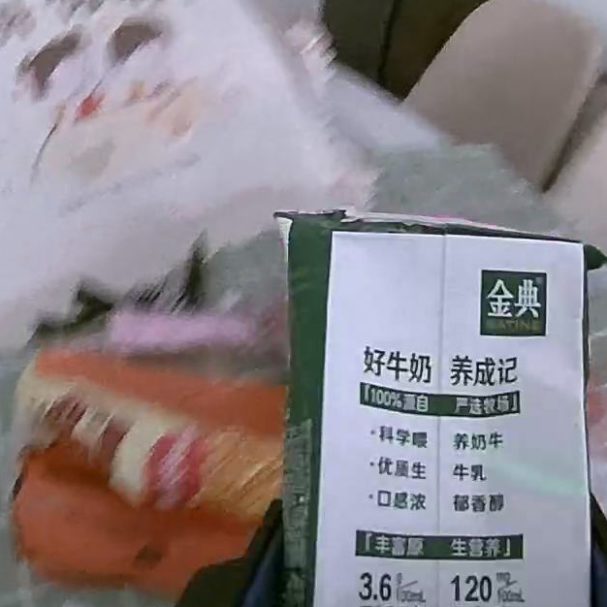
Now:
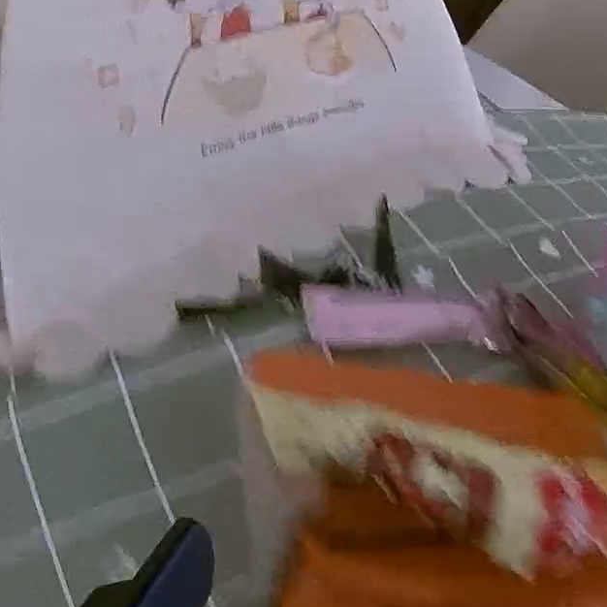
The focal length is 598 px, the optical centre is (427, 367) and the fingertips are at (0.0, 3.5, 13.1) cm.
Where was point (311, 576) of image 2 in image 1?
[30, 494]
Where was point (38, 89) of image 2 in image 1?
out of view
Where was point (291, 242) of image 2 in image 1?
[131, 274]
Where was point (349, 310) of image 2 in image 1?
[145, 322]
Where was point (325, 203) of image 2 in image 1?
[164, 242]
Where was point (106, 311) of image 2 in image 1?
out of view
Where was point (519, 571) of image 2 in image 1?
[129, 500]
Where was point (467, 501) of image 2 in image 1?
[100, 447]
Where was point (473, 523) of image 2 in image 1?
[106, 461]
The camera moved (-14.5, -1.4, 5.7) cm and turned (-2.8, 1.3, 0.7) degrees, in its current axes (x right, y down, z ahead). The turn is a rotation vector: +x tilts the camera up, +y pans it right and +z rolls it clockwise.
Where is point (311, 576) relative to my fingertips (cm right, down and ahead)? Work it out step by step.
In image 1: (30, 494)
Lens distortion: too large to triangulate
Depth by eye: about 15.2 cm
Right of the camera: about -3.1 cm
Down from the camera: about 5.6 cm
From the fingertips = (right, down, depth) - fingertips = (-3.1, 5.6, 15.2) - (0.0, 3.5, 13.1) = (-3.1, 2.1, 2.1) cm
If I closed now, would that point be between the fingertips? no
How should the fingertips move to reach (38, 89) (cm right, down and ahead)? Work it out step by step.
In image 1: out of view, so can't triangulate
Depth by eye: about 20.3 cm
Right of the camera: about -17.4 cm
Down from the camera: about -12.4 cm
From the fingertips = (right, down, depth) - fingertips = (-17.4, -12.4, 20.3) - (0.0, 3.5, 13.1) = (-17.4, -15.9, 7.2) cm
If I closed now, would that point be between the fingertips? no
